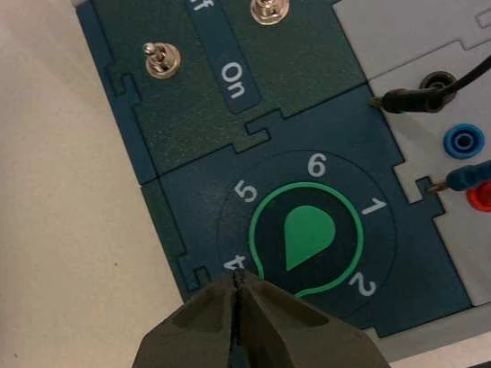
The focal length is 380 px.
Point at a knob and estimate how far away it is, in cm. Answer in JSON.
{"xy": [305, 237], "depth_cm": 14.0}
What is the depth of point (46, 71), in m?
0.30
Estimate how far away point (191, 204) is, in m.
0.17
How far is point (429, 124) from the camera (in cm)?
15.3
